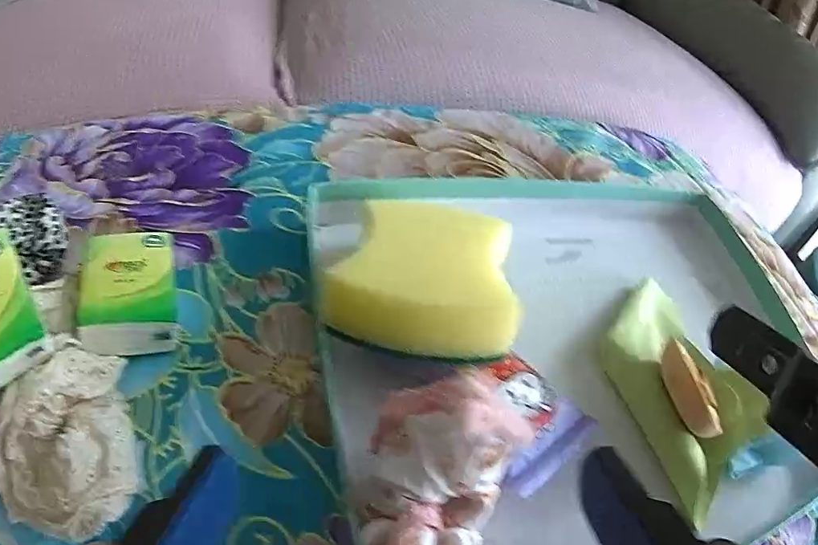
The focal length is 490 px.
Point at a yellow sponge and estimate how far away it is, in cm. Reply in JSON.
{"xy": [420, 282], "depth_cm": 19.0}
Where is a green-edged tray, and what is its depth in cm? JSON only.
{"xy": [608, 250], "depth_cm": 29.7}
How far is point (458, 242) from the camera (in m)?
0.219
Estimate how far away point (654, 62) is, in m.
0.568
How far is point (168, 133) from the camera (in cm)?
30.3
